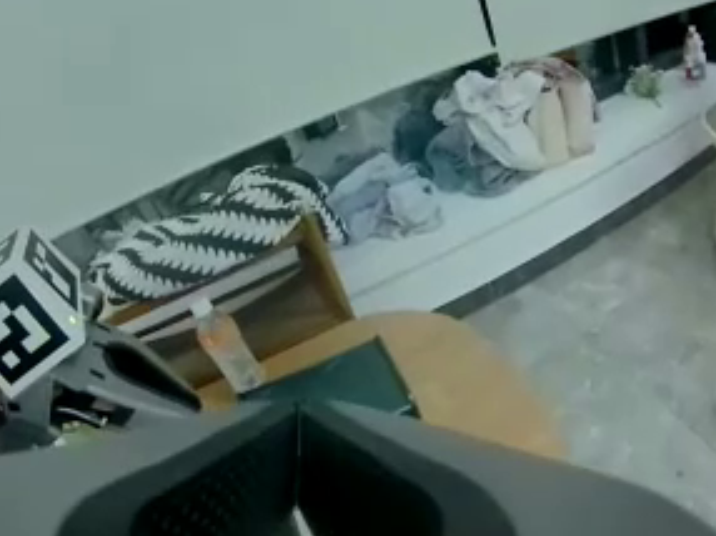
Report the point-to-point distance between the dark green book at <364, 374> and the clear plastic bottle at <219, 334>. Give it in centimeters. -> Approximately 23.6 centimetres.
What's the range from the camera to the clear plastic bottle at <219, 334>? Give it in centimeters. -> Approximately 58.6 centimetres.
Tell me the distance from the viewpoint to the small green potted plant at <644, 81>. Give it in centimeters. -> Approximately 119.3 centimetres.
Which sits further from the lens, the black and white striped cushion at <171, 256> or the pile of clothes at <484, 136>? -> The pile of clothes.
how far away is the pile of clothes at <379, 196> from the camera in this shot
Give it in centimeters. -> Approximately 113.7 centimetres.
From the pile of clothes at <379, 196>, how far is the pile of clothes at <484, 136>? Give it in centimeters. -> Approximately 36.1 centimetres.
